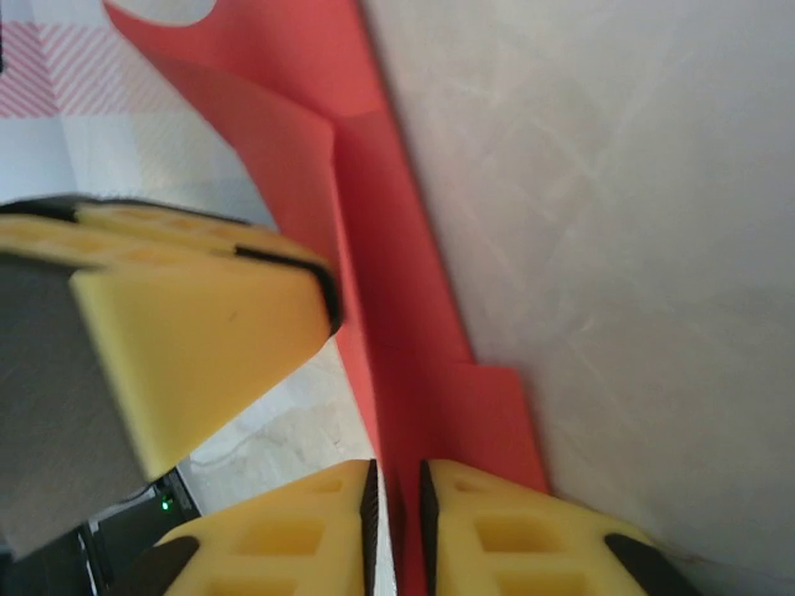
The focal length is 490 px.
### What lateral correction lines the TCP up with the red paper sheet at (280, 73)?
2.5 centimetres left, more or less.

### Looking at this photo, what's the depth of the red paper sheet?
10.0 centimetres or so.

